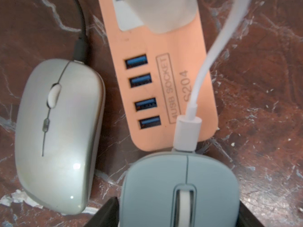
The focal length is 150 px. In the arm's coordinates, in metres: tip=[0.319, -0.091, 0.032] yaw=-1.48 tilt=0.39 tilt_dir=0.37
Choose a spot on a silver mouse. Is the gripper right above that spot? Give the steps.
Silver mouse: at (59, 134)
Spot straight below the gripper: (176, 184)
Gap right in the picture ≈ -0.075 m
Gap up in the picture ≈ 0.041 m
Picture right, in the arm's axes = (cos(yaw), sin(yaw)) = (cos(-1.48), sin(-1.48)) = (0.091, -0.996)
Picture up, in the arm's axes = (-sin(yaw), cos(yaw)) = (0.996, 0.091)
Move = gap right × picture right + gap up × picture up = -0.075 × (0.091, -0.996) + 0.041 × (0.996, 0.091) = (0.034, 0.078) m
New position = tip + move = (0.319, -0.091) + (0.034, 0.078) = (0.353, -0.013) m
Distance to move = √(0.034² + 0.078²) = 0.085 m
Lined up (within 0.02 m)? 0.085 ≥ 0.02, so no
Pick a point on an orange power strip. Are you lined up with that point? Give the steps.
Orange power strip: at (163, 90)
Spot straight below the gripper: (176, 184)
Gap right in the picture ≈ -0.004 m
Gap up in the picture ≈ 0.066 m
Picture right, in the arm's axes = (cos(yaw), sin(yaw)) = (cos(-1.48), sin(-1.48)) = (0.091, -0.996)
Picture up, in the arm's axes = (-sin(yaw), cos(yaw)) = (0.996, 0.091)
Move = gap right × picture right + gap up × picture up = -0.004 × (0.091, -0.996) + 0.066 × (0.996, 0.091) = (0.065, 0.010) m
New position = tip + move = (0.319, -0.091) + (0.065, 0.010) = (0.384, -0.081) m
Distance to move = √(0.065² + 0.010²) = 0.066 m
Lined up (within 0.02 m)? 0.066 ≥ 0.02, so no
